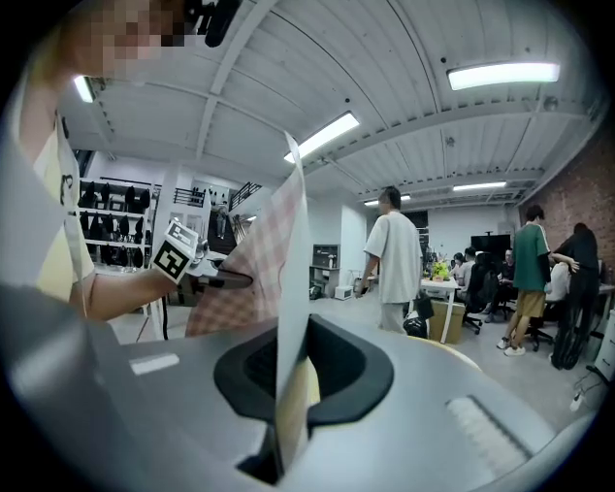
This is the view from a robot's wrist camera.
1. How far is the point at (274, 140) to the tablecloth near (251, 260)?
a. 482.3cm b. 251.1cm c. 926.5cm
b.
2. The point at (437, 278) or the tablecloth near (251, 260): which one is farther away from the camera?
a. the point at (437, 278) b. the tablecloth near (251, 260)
a.
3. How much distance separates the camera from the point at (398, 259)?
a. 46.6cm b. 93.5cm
b.
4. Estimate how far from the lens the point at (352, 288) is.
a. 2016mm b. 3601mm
b.
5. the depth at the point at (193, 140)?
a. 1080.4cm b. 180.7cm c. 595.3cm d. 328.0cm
b.
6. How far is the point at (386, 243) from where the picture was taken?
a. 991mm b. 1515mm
a.
